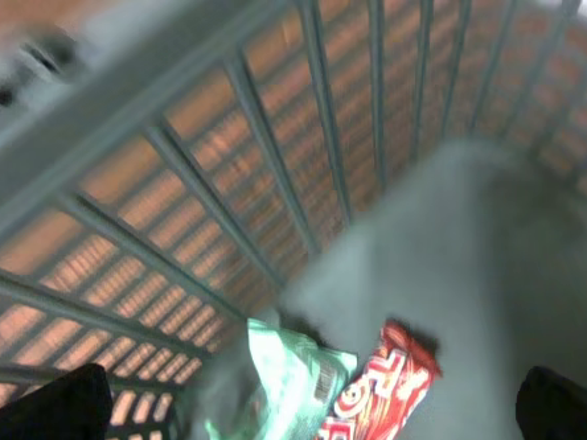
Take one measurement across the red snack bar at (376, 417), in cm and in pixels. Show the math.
Real size ≈ 4.6 cm
Edge pixels: (340, 394), (397, 431)
Size in pixels = √((397 - 340)² + (431 - 394)²) = 68 px
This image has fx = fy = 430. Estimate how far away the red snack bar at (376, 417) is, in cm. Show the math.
Depth = focal length × real size / size in pixels = 430 × 4.6 / 68 = 29.1 cm
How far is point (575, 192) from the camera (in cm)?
32.6
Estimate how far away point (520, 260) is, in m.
0.324
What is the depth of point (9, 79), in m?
0.115
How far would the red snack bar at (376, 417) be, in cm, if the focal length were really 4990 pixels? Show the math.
Depth = focal length × real size / size in pixels = 4990 × 4.6 / 68 = 337.6 cm
